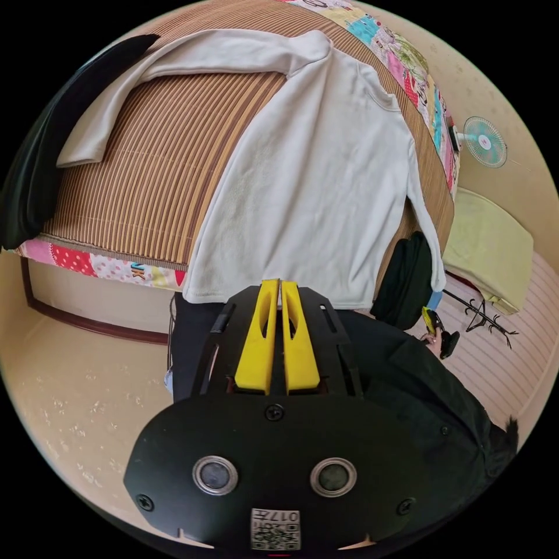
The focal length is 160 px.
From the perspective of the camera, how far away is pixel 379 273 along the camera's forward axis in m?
0.453

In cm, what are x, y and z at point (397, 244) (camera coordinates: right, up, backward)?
(35.1, 12.1, -42.3)

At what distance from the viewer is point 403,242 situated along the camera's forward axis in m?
0.419

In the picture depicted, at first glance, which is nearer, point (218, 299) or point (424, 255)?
point (218, 299)

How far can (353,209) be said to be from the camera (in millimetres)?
316

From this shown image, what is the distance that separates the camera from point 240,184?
0.682ft

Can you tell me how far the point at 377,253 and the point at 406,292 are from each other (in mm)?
186

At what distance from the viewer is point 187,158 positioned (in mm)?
162

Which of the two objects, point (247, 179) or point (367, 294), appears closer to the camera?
point (247, 179)

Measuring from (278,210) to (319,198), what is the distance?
0.087 m

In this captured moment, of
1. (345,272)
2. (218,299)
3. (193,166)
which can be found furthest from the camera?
(345,272)

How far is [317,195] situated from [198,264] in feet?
0.761

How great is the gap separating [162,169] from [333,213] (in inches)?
12.05

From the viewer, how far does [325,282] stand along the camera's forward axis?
1.201ft

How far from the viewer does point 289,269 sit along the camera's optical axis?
0.310m

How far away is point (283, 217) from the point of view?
10.27 inches

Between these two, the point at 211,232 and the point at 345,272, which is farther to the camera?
the point at 345,272

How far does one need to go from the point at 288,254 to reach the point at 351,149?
0.259m

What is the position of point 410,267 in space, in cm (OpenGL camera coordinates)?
(39.8, 5.1, -42.3)

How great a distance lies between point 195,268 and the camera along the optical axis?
0.724 ft

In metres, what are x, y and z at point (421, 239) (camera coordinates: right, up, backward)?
(0.427, 0.137, -0.388)

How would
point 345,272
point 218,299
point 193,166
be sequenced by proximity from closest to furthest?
point 193,166
point 218,299
point 345,272

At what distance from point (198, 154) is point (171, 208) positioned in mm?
86
